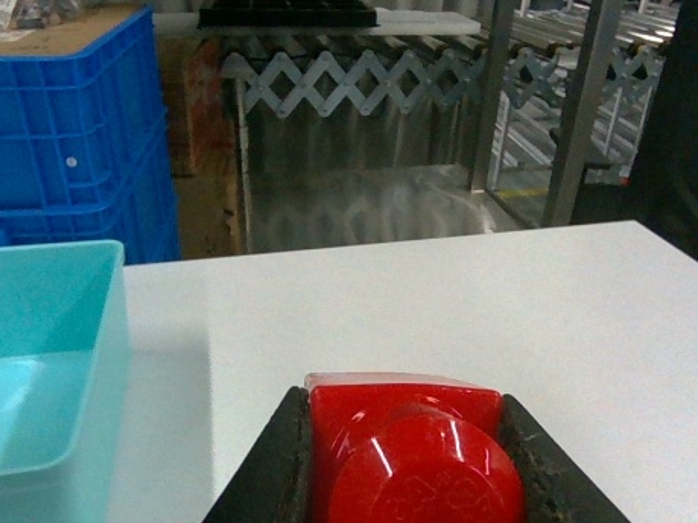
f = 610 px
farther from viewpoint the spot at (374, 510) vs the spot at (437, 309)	The spot at (437, 309)
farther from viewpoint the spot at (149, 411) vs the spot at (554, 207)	The spot at (554, 207)
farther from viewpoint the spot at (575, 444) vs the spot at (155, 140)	The spot at (155, 140)
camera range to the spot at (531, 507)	8 cm
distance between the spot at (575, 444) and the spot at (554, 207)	75 cm
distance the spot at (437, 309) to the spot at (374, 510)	54 cm
